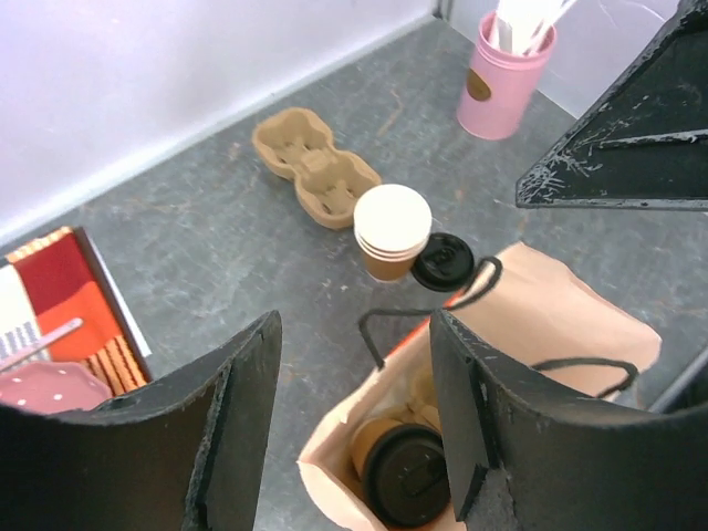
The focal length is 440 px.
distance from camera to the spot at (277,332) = 14 cm
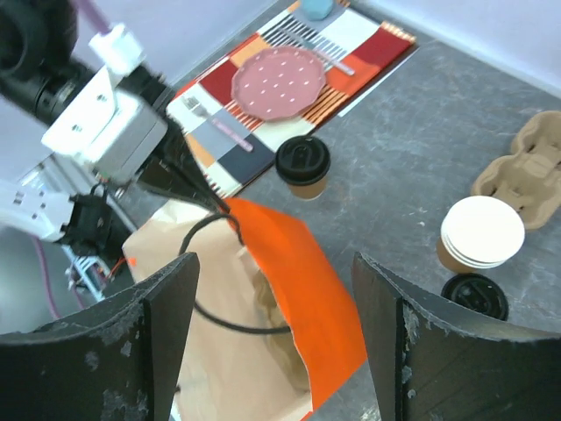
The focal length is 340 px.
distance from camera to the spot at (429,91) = 66 cm
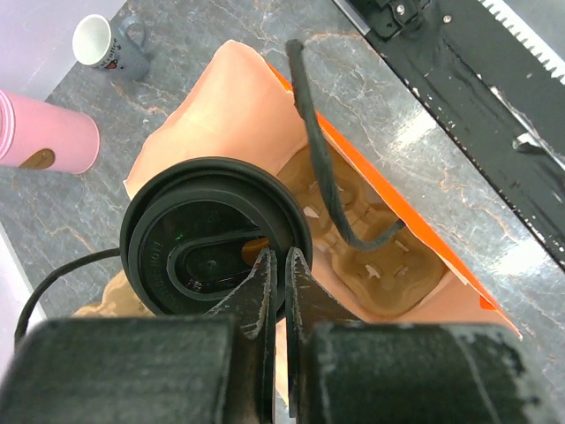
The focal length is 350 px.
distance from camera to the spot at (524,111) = 37 cm
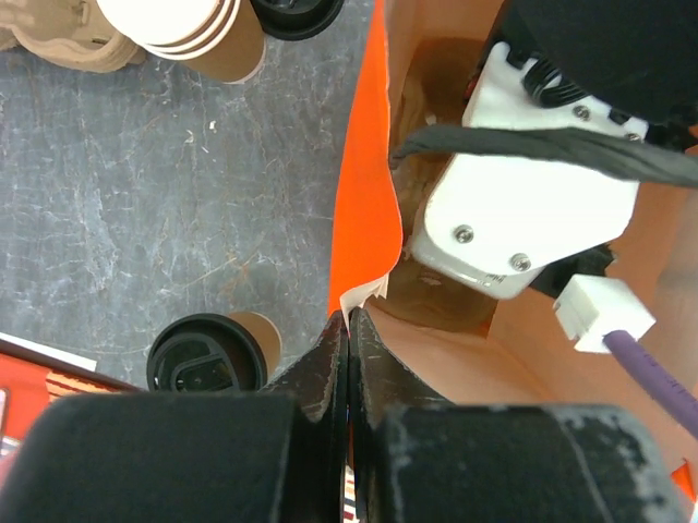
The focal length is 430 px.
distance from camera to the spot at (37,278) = 42 cm
